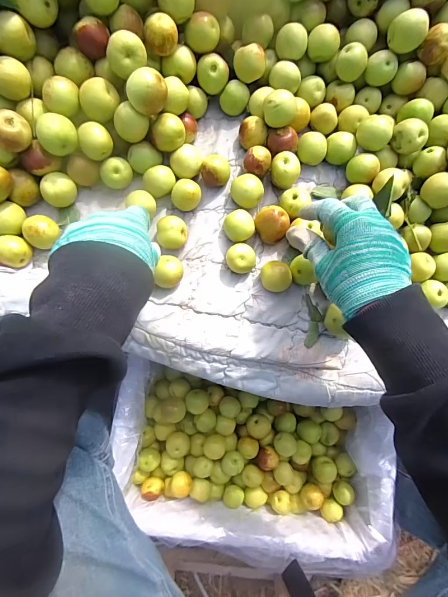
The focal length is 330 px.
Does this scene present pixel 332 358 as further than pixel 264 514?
No

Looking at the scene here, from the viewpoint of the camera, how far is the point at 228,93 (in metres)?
0.40

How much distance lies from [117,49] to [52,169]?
14.1 centimetres

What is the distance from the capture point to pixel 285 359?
0.38m

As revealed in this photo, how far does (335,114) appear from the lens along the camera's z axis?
0.40 m

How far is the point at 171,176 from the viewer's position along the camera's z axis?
393mm

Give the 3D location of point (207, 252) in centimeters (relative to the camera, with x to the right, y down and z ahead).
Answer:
(-1.9, -5.4, 39.0)

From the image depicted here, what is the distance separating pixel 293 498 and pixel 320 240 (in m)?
0.45

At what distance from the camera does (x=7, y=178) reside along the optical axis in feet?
1.14

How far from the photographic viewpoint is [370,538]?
479mm

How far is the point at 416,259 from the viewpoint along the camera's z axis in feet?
1.27

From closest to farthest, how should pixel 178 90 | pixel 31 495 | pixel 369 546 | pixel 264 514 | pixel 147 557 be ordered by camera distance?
pixel 31 495, pixel 147 557, pixel 178 90, pixel 369 546, pixel 264 514

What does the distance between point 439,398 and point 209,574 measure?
0.66 meters

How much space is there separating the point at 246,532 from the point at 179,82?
1.962ft

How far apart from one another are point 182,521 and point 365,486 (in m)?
0.28

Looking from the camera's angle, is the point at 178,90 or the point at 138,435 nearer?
the point at 178,90

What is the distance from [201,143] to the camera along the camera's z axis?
0.42 metres

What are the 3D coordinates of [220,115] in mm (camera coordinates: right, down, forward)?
(-5, -232, 420)

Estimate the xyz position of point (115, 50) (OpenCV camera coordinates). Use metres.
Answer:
(-0.108, -0.248, 0.330)

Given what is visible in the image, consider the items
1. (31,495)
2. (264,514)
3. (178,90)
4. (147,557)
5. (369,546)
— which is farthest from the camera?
(264,514)

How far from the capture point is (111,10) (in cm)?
33.6

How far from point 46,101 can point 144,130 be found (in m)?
0.10

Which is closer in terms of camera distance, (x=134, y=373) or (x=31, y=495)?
(x=31, y=495)
